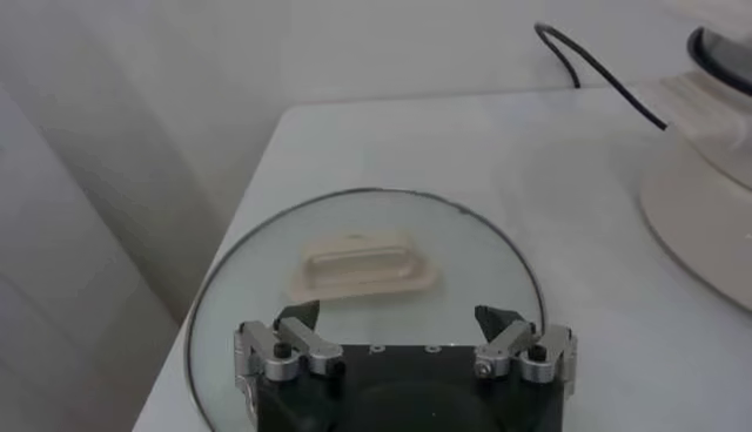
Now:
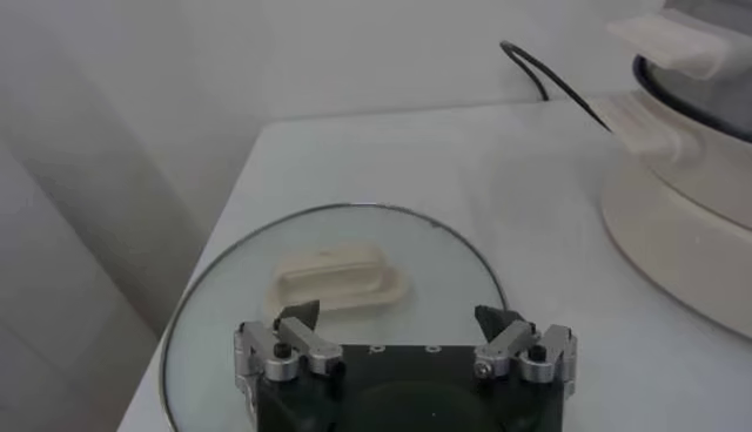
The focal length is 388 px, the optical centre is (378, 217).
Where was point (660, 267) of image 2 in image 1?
[708, 261]
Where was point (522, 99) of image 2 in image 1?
[553, 86]
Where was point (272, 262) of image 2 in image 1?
[296, 246]
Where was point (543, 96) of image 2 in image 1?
[575, 84]
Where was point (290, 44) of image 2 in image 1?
[316, 25]
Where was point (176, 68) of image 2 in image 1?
[200, 49]
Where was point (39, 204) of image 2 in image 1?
[64, 184]
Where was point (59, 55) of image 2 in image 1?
[84, 34]
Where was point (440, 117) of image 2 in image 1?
[467, 104]
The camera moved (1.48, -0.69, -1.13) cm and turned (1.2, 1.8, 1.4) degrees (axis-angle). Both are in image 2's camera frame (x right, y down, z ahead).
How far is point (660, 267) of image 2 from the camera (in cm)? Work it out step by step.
Same point in image 1: (708, 261)
Lens distortion: small
Corrected for the turn = (708, 261) rotated by (-1.2, -1.8, -1.4) degrees = (689, 260)
Shift in x = 689 - 660 = 29 px
Pixels from centre = 689 - 378 = 311 px
Depth = (focal length * move right - pixels from centre * move ahead) / shift = (388 * 1.48 - 311 * (-1.13)) / 29 = (574.24 - (-351.43)) / 29 = 925.67 / 29 = 31.9 cm
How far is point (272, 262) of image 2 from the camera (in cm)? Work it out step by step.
Same point in image 1: (296, 246)
Lens distortion: small
Corrected for the turn = (296, 246) rotated by (-1.2, -1.8, -1.4) degrees = (284, 257)
Shift in x = 284 - 272 = 12 px
Pixels from centre = 284 - 378 = -94 px
Depth = (focal length * move right - pixels from centre * move ahead) / shift = (388 * 1.48 - (-94) * (-1.13)) / 12 = (574.24 - 106.22) / 12 = 468.02 / 12 = 39.0 cm
